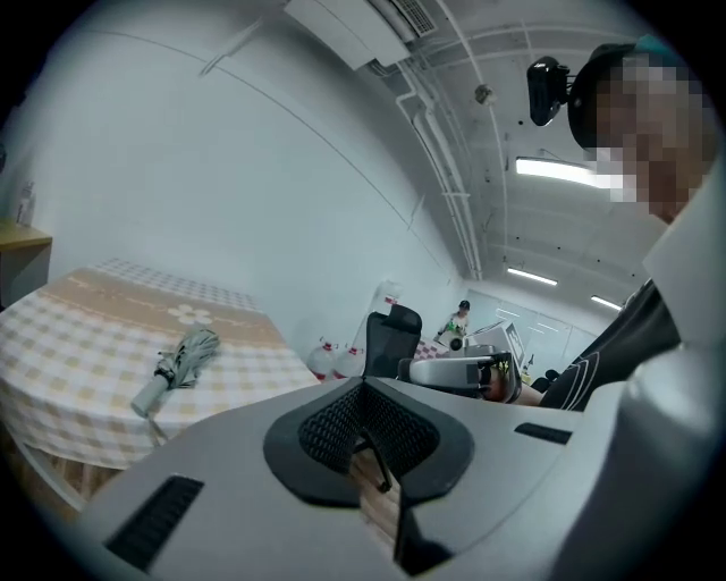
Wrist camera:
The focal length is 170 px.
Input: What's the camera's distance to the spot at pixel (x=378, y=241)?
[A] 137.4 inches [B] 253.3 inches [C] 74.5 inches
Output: [C]
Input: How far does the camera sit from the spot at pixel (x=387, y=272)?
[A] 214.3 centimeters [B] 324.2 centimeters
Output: [A]
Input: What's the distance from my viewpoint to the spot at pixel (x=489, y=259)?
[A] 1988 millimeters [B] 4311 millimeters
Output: [B]
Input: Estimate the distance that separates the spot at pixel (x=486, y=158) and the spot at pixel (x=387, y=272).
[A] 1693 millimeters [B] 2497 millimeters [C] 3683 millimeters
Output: [B]
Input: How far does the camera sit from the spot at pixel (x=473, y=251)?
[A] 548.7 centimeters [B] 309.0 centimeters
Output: [B]
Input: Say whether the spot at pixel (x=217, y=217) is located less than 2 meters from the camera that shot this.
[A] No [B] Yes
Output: [B]
